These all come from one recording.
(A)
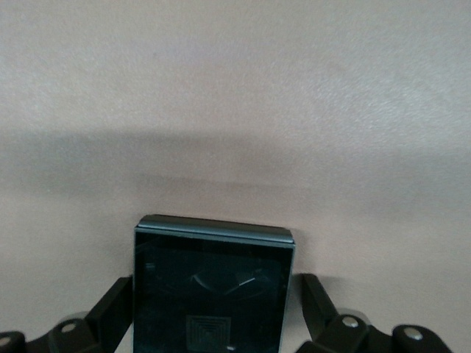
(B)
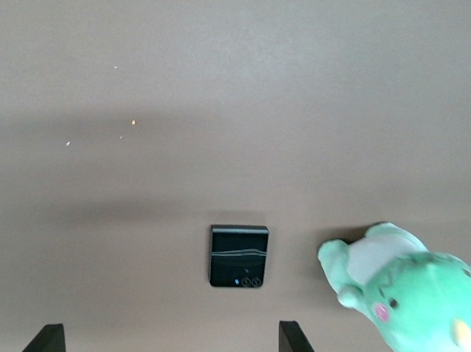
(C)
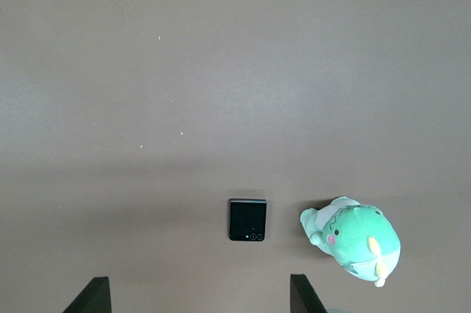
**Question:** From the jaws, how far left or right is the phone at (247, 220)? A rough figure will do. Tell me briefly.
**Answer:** 67 mm to the right or so.

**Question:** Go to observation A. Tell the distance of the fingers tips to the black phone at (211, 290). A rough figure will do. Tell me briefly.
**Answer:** approx 34 mm

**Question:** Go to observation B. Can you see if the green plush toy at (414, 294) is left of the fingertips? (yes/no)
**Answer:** no

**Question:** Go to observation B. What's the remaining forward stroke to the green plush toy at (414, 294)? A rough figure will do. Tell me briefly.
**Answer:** 135 mm from the fingertips.

